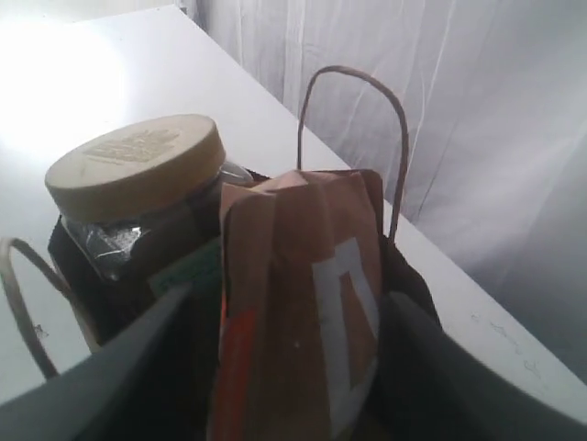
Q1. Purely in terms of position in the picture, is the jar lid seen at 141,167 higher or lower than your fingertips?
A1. higher

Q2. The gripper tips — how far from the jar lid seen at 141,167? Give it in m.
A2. about 0.134 m

